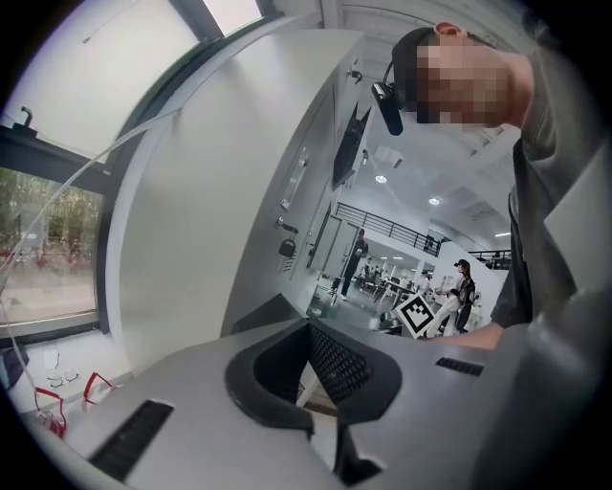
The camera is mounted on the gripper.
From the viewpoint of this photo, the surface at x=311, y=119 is 19.1 centimetres away.
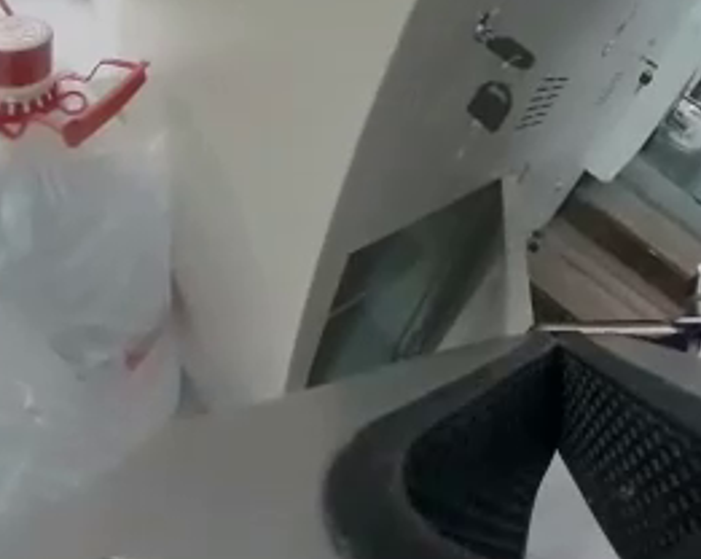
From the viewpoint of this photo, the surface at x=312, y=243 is 26.6 centimetres away.
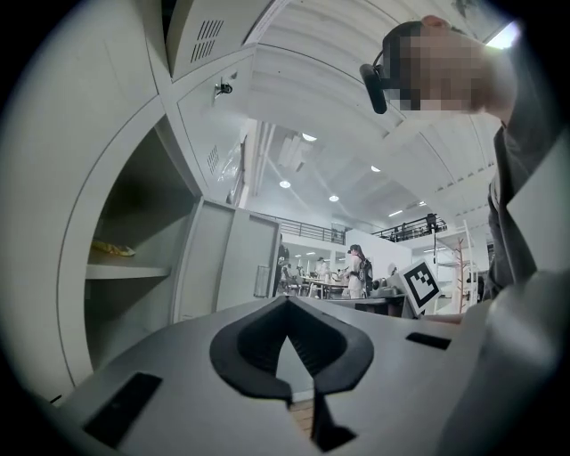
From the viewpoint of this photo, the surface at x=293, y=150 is 419.2 centimetres away.
